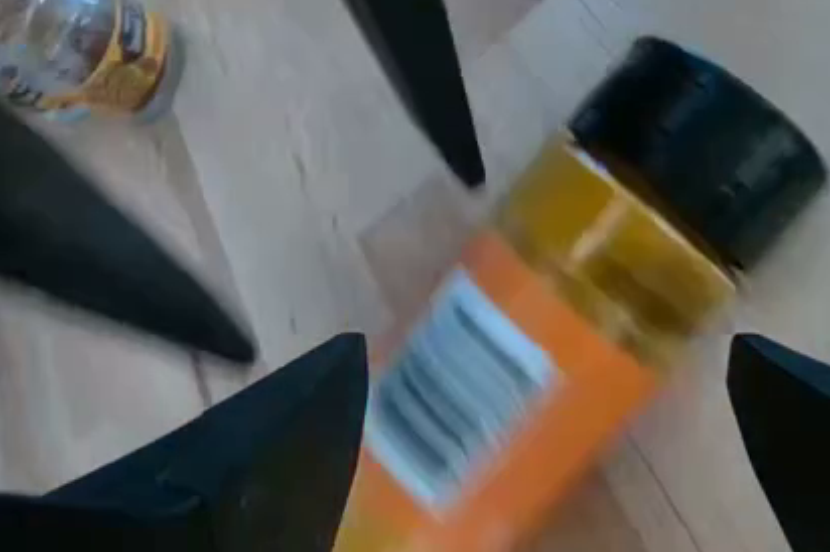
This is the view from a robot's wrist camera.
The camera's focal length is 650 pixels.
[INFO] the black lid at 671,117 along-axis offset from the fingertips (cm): 1.7
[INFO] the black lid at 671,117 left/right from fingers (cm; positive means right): 2.1
